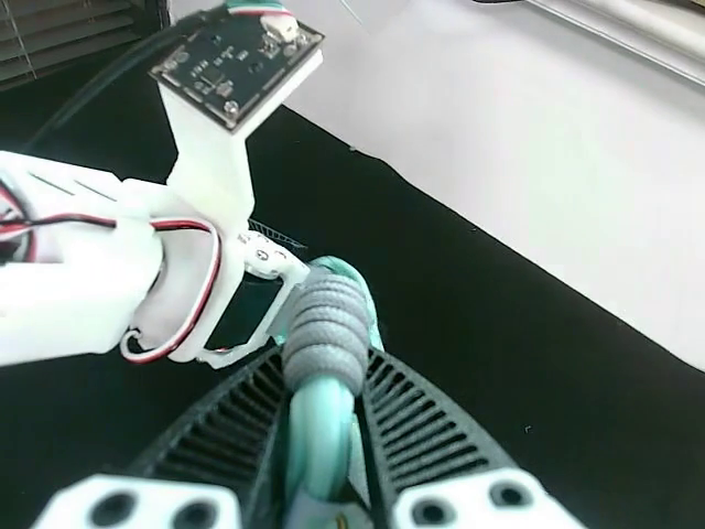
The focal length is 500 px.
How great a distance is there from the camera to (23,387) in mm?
417

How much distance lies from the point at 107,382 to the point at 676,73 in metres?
0.51

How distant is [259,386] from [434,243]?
0.50 m

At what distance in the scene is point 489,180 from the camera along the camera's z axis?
1.701ft

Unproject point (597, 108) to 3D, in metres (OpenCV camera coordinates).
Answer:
(0.203, -0.123, 0.412)

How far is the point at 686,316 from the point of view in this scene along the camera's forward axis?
467mm

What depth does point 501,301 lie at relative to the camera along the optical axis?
54.2 centimetres

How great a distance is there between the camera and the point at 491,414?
45.3cm

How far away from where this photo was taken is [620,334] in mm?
530

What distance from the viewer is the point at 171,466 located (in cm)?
8.5

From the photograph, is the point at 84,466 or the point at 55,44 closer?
the point at 84,466

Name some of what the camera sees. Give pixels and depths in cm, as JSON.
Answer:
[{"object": "white wall", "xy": [529, 132], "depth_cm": 46.2}]

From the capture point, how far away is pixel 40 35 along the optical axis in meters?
0.70

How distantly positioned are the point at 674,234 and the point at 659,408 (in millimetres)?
171

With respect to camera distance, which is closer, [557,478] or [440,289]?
[557,478]

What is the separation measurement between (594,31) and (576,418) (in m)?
0.33

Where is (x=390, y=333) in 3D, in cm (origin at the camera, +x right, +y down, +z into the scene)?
(4.1, 7.5, 50.0)

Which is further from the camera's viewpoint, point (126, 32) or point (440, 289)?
point (126, 32)
